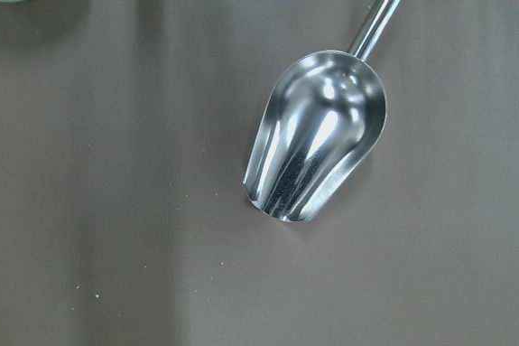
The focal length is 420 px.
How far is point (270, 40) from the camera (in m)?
0.389
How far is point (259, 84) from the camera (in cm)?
38.8
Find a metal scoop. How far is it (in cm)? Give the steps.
Location: (324, 117)
Endpoints: (285, 220), (355, 36)
Size in the image = sqrt((355 - 285)^2 + (220 - 36)^2) = 197 px
Physical size: about 16.7 cm
Distance from the camera = focal length * physical size / size in the image = 420 * 16.7 / 197 = 35.6 cm
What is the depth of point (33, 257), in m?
0.385
